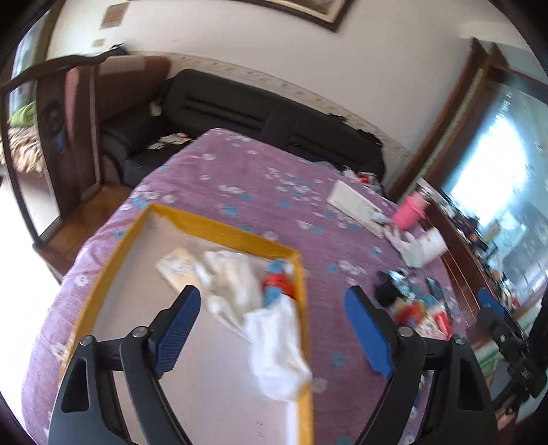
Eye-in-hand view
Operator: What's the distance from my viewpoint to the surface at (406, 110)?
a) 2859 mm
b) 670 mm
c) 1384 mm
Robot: c)
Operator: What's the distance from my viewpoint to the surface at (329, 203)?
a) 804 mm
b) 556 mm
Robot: b)
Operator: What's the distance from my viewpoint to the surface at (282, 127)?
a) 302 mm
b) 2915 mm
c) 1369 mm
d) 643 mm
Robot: c)
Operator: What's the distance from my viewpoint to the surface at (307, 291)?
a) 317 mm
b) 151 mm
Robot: a)
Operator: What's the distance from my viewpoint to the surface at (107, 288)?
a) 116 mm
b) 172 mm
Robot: b)
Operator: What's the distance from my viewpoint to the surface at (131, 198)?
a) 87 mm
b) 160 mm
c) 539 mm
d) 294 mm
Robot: d)
